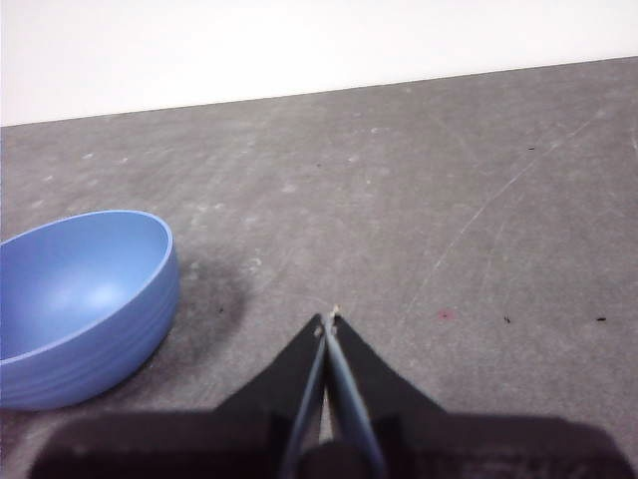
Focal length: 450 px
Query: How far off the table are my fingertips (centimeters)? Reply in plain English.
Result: The drop is 12.0 cm.
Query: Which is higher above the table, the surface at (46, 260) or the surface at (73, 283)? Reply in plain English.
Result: It's the surface at (46, 260).
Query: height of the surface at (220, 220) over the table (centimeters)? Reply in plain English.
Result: Its height is 0.0 cm.
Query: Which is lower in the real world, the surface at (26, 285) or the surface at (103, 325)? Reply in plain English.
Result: It's the surface at (26, 285).
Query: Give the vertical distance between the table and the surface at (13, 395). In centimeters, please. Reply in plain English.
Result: Its height is 5.3 cm.
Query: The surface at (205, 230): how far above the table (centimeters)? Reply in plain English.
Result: Its height is 0.0 cm.
